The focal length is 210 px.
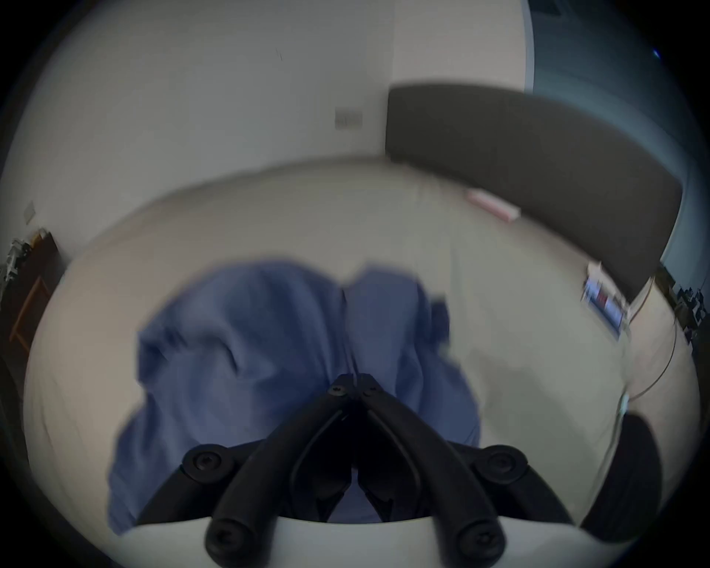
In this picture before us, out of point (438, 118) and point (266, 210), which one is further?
point (438, 118)

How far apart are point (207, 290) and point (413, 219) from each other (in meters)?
0.414

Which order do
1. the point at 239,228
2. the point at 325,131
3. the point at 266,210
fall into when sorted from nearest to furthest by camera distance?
the point at 239,228 < the point at 266,210 < the point at 325,131

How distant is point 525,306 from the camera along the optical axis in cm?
26.3

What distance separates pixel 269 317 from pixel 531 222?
79.3 cm

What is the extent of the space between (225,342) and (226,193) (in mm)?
628

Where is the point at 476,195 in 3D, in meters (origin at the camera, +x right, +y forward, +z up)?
(0.435, 0.629, 0.320)

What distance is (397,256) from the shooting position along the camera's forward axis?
337 millimetres

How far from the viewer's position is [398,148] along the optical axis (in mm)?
1043

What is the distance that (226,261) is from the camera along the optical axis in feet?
1.036

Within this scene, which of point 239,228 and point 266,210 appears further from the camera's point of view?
point 266,210

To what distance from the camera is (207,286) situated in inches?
7.38

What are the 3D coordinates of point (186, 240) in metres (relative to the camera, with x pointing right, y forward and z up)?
(-0.386, 0.371, 0.103)

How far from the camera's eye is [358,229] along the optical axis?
1.308ft

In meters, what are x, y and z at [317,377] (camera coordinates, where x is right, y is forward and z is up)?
(-0.029, 0.149, -0.070)

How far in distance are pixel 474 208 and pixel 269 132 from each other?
3.286ft

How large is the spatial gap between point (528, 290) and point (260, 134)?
3.962 feet

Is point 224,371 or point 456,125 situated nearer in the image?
point 224,371

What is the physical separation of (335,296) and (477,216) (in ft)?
1.625

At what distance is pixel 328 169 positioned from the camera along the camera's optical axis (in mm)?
744

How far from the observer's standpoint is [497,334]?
8.95 inches

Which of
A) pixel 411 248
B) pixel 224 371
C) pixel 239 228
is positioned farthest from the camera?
pixel 239 228

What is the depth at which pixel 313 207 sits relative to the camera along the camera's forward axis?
0.472 m
